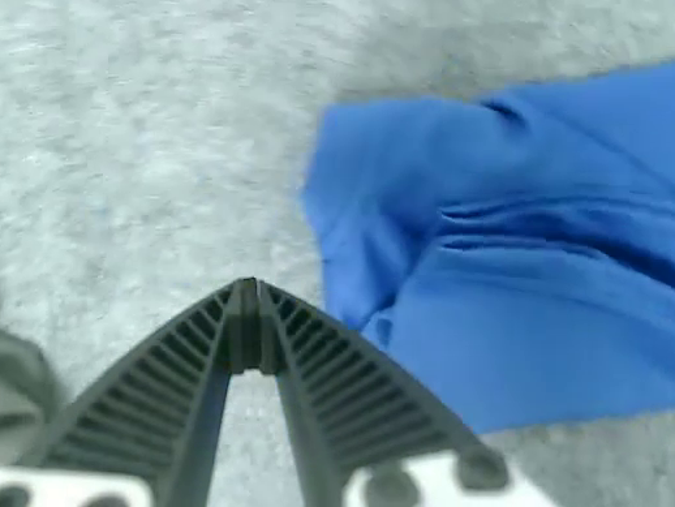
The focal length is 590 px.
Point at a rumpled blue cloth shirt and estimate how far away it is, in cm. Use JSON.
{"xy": [529, 261], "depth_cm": 21.0}
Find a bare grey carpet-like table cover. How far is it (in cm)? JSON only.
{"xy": [114, 78], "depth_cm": 24.7}
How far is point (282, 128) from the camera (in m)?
0.240
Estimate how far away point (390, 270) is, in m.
0.210
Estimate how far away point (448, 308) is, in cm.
20.8
